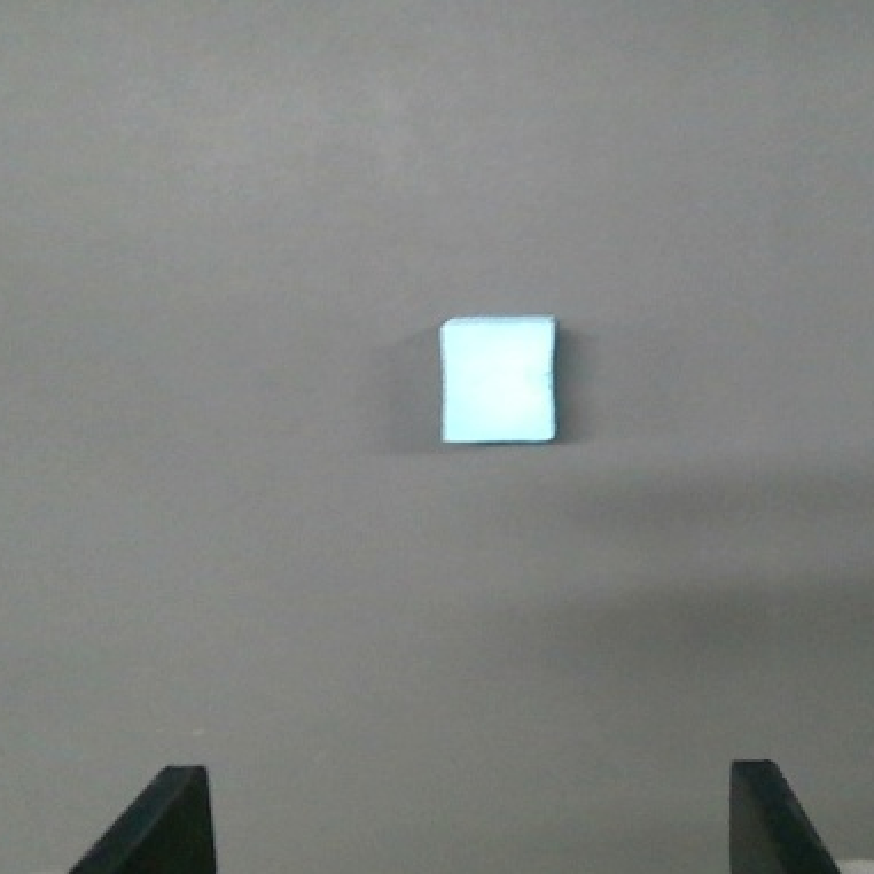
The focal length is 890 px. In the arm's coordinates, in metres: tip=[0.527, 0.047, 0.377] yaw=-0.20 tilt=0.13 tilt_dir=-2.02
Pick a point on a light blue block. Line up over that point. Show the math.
Light blue block: pixel (494, 354)
Going straight down, the gripper lands at: (532, 455)
Gap right in the picture ~ -0.017 m
Gap up in the picture ~ 0.064 m
Picture right, in the arm's axes = (cos(yaw), sin(yaw)) = (cos(-0.20), sin(-0.20)) = (0.980, -0.199)
Picture up, in the arm's axes = (-sin(yaw), cos(yaw)) = (0.199, 0.980)
Move = gap right * picture right + gap up * picture up = -0.017 * (0.980, -0.199) + 0.064 * (0.199, 0.980) = (-0.004, 0.066) m
Goal = tip + move = (0.527, 0.047) + (-0.004, 0.066) = (0.523, 0.113) m
Distance to move = sqrt((-0.004)**2 + 0.066**2) = 0.066 m
Already lined up (within 0.02 m)? 0.066 >= 0.02, so no
